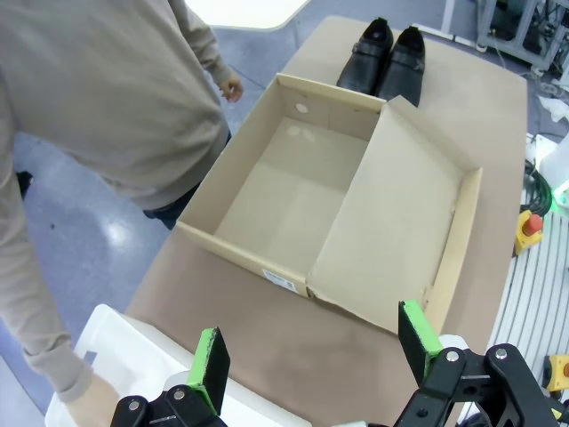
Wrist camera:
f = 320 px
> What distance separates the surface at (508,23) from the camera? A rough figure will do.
Roughly 66 inches.
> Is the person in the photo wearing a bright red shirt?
No, it's beige.
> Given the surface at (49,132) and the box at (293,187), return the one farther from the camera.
The box at (293,187).
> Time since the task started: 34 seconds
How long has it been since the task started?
34 seconds
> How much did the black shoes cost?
The photo can't show what the shoes cost.
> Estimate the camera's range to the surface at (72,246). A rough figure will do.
Roughly 64 inches.
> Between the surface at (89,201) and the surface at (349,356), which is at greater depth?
The surface at (89,201).
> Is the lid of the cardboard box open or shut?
The lid of the cardboard box is open.
